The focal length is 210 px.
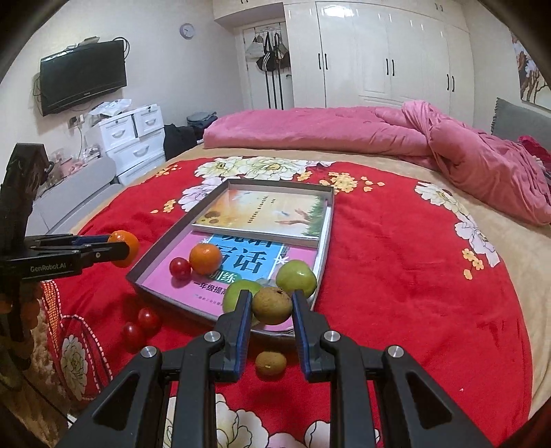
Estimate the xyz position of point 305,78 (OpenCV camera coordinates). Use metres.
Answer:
(0.392, -1.963, 1.984)

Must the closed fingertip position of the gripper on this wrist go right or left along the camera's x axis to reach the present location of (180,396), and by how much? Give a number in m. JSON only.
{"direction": "left", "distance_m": 0.028}

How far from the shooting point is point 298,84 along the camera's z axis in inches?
81.24

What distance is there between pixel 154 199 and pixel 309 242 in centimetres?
37.8

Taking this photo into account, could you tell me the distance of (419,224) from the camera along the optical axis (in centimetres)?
28.9

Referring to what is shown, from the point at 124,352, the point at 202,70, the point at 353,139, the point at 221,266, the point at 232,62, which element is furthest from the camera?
the point at 232,62

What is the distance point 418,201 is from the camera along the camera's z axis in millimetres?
338

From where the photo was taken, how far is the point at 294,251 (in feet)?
0.930

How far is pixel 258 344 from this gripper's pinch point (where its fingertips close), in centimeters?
8.1

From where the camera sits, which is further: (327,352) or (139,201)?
(139,201)

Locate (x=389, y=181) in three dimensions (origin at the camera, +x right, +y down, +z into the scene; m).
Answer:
(0.259, -0.132, 0.408)

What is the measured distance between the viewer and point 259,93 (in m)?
2.802

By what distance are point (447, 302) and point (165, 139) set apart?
1.843 m

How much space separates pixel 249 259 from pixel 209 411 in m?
0.233

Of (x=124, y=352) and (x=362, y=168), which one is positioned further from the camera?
(x=362, y=168)

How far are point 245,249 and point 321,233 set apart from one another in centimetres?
10.9

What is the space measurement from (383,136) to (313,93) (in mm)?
2081

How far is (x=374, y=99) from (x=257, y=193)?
2.475 meters

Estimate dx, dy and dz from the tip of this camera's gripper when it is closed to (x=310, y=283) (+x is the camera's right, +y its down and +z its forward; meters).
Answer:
(0.034, 0.004, 0.067)

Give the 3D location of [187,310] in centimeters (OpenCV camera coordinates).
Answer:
(-8.2, 6.6, 18.1)

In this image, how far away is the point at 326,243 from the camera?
0.250 m

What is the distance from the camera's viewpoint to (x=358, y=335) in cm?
17.7

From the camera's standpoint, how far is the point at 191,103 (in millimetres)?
1956

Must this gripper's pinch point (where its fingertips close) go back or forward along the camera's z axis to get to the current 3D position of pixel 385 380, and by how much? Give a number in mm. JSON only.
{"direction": "back", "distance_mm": 74}

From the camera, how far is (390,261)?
0.247 meters

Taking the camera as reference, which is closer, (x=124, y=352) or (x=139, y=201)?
(x=124, y=352)

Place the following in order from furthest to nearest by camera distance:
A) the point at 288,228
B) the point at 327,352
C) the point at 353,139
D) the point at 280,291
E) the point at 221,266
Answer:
the point at 353,139 → the point at 288,228 → the point at 221,266 → the point at 280,291 → the point at 327,352
